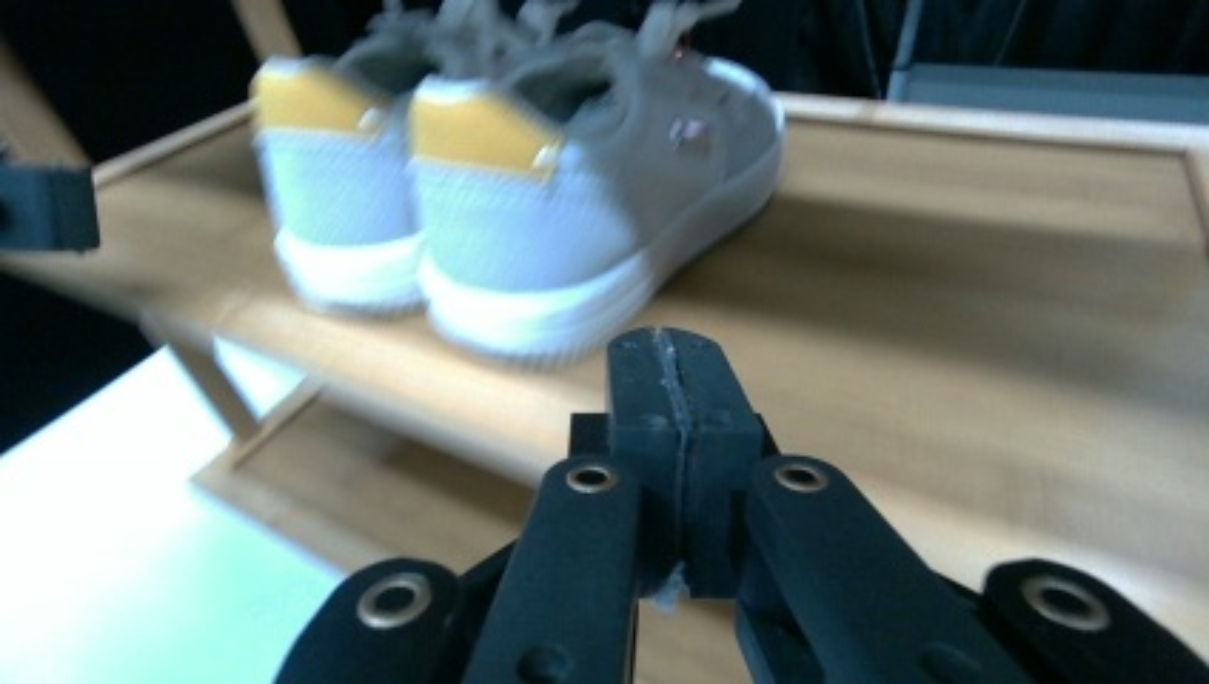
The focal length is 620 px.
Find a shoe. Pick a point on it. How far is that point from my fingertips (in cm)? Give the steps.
Where the fingertips would meet: at (652, 377), depth ≈ 11.2 cm
Shoe: at (597, 161), depth ≈ 14.5 cm
Ahead = object depth - fingertip depth = 14.5 - 11.2 = 3.3 cm
Right of the fingertips ≈ -1.0 cm
Down from the fingertips ≈ -4.9 cm
Straight-line distance = √(ahead² + right² + down²) = √(3.3² + (-1.0)² + (-4.9)²) = 6.0 cm
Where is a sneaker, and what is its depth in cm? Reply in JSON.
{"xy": [335, 152], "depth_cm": 16.6}
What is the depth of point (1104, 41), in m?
1.519
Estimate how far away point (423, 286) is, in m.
0.180
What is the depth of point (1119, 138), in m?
0.232
